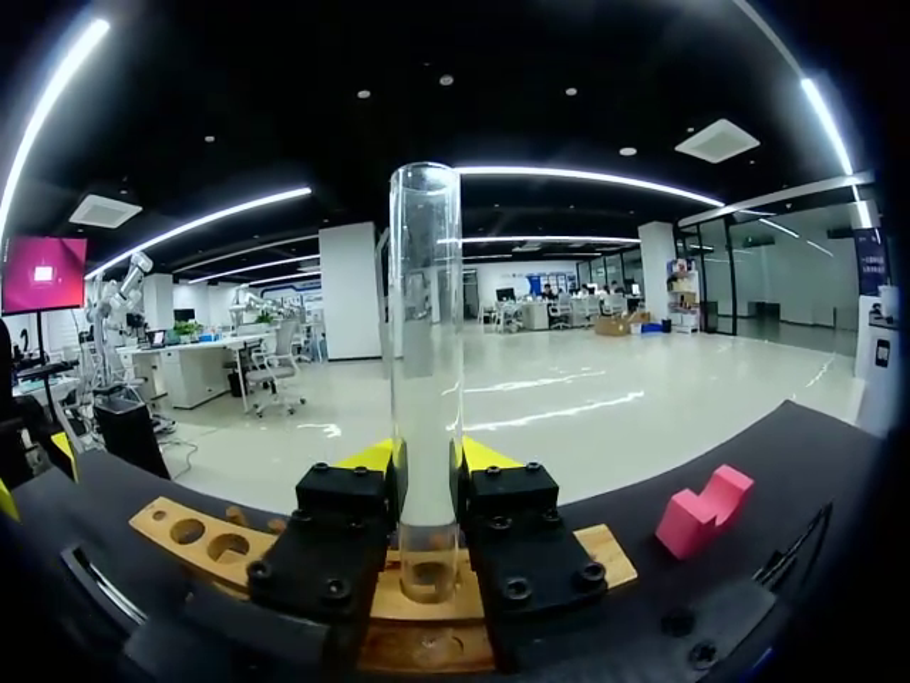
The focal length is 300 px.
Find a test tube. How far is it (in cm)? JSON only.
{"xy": [424, 202], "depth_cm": 8.7}
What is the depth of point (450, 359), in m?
0.09
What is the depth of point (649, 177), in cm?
322.4
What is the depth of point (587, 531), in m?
0.09
